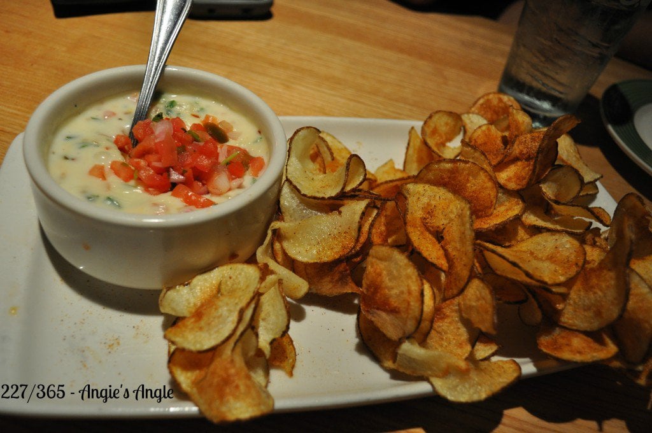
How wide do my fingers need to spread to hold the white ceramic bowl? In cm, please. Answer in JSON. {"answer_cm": 10.4}
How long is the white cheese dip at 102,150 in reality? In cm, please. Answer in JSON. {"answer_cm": 9.9}
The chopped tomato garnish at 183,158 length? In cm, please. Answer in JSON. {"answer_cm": 7.8}
